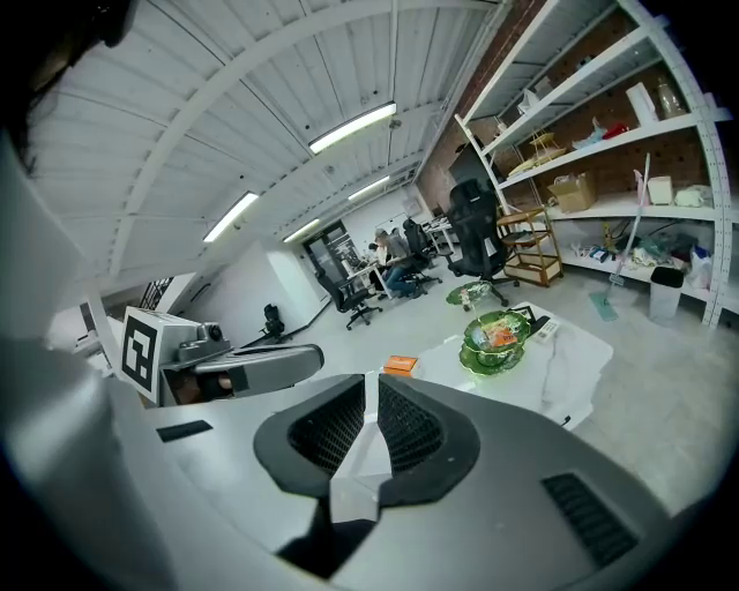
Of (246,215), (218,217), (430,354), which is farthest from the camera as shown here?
(246,215)

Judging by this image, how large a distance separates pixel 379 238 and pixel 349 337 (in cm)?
166.2

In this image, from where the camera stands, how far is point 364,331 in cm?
258.2

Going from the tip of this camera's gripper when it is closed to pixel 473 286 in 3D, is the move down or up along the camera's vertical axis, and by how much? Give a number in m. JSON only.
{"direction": "up", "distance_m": 0.064}

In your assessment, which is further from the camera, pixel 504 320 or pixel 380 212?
pixel 380 212

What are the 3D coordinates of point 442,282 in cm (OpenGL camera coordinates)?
(114.0, 12.4, -275.6)

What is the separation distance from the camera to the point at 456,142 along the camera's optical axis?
8.147 feet

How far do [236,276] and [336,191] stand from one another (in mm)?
3754

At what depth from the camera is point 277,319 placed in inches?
171.64

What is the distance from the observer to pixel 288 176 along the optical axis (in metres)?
2.562

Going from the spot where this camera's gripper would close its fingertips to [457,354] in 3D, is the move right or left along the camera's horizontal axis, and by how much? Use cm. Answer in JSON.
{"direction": "right", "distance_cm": 36.6}

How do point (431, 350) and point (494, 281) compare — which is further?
point (494, 281)

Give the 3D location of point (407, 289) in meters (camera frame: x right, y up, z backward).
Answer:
(0.533, 0.010, -2.730)

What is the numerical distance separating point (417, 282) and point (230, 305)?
5.306 metres

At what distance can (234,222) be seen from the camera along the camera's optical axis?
2.823m

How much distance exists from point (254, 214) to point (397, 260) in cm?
310.8

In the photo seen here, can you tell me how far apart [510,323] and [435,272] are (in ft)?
10.208

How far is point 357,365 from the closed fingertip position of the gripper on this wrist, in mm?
1905

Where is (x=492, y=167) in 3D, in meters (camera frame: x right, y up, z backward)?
(1.391, 1.425, -1.563)

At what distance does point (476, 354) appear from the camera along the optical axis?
1.993ft

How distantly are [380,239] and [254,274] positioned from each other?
3764 millimetres

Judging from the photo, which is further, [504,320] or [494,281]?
[494,281]

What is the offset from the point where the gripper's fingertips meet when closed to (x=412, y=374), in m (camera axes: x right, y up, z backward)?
(0.163, -0.283, -0.537)

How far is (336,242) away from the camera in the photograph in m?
5.184

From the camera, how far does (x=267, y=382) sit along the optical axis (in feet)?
0.358

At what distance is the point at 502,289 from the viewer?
163.1 cm

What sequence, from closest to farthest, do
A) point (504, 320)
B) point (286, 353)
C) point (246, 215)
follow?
1. point (286, 353)
2. point (504, 320)
3. point (246, 215)
